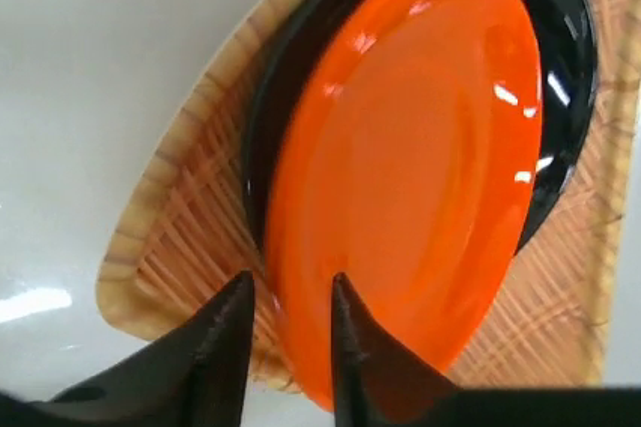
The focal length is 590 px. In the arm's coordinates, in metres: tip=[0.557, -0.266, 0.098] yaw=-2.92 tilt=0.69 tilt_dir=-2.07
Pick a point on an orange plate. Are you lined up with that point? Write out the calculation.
Orange plate: at (408, 161)
Where the gripper would land, going straight down: (220, 213)
Error right in the image ≈ 0.058 m
Error up in the image ≈ 0.016 m
Image right, in the arm's axes = (cos(yaw), sin(yaw)) = (cos(-2.92), sin(-2.92)) = (-0.976, -0.220)
Image up, in the arm's axes = (-sin(yaw), cos(yaw)) = (0.220, -0.976)
Move = error right × image right + error up × image up = 0.058 × (-0.976, -0.220) + 0.016 × (0.220, -0.976) = (-0.053, -0.028) m
Target = tip + move = (0.557, -0.266) + (-0.053, -0.028) = (0.504, -0.294) m
Distance to move = √((-0.053)² + (-0.028)²) = 0.060 m
Lined up (within 0.02 m)? 0.060 ≥ 0.02, so no
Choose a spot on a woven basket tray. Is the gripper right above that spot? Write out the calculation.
Woven basket tray: at (181, 241)
Where the gripper would land, going straight down: (220, 213)
Error right in the image ≈ -0.014 m
Error up in the image ≈ -0.005 m
Image right, in the arm's axes = (cos(yaw), sin(yaw)) = (cos(-2.92), sin(-2.92)) = (-0.976, -0.220)
Image up, in the arm's axes = (-sin(yaw), cos(yaw)) = (0.220, -0.976)
Move = error right × image right + error up × image up = -0.014 × (-0.976, -0.220) + (-0.005) × (0.220, -0.976) = (0.013, 0.008) m
Target = tip + move = (0.557, -0.266) + (0.013, 0.008) = (0.570, -0.258) m
Distance to move = √(0.013² + 0.008²) = 0.015 m
Lined up (within 0.02 m)? 0.015 < 0.02, so yes
